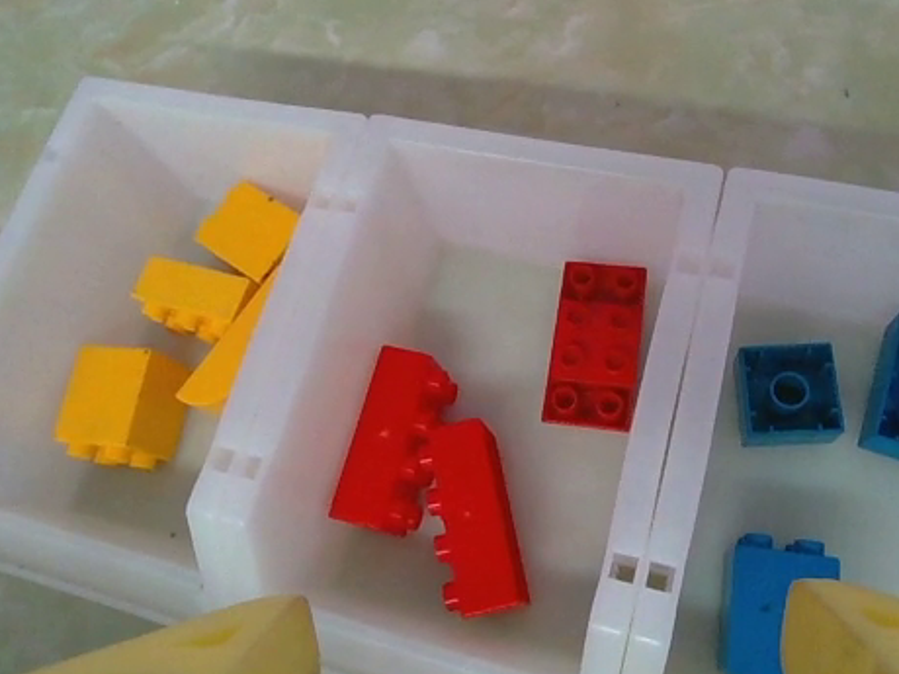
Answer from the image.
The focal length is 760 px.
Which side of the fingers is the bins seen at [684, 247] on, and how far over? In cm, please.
Right 4.4 centimeters.

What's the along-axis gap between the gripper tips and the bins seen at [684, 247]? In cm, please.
14.8 centimeters.

